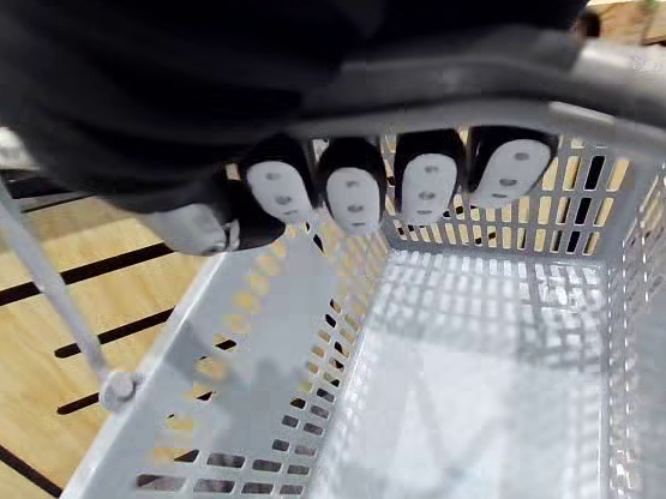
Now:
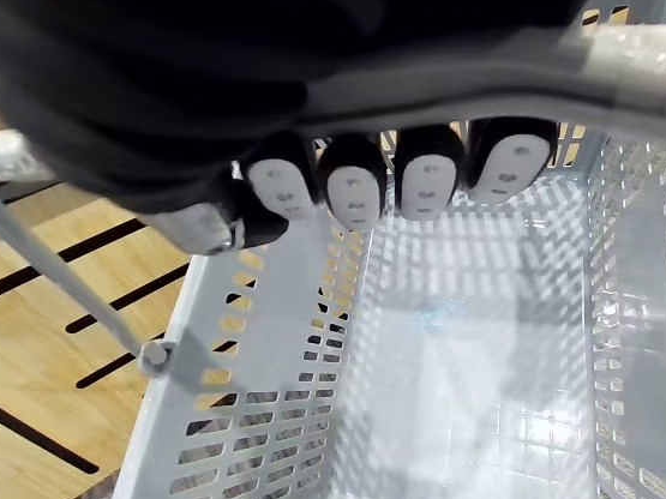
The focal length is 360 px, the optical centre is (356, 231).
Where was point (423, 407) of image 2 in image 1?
out of view
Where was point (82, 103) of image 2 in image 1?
on the gripper
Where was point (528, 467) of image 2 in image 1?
out of view
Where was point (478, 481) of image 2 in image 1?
out of view
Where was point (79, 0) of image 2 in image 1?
on the gripper
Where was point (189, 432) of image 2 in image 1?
out of view
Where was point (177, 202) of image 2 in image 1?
on the gripper
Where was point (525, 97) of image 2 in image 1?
on the gripper
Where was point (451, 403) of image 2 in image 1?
out of view
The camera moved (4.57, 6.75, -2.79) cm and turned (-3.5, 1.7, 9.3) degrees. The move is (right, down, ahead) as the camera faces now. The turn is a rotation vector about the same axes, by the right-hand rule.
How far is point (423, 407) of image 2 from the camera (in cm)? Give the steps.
In image 1: out of view, so can't triangulate
Depth by eye ~ 31.2 cm
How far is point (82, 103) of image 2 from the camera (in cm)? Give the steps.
In image 1: it moves with the camera, so can't triangulate
Depth by eye ~ 5.1 cm
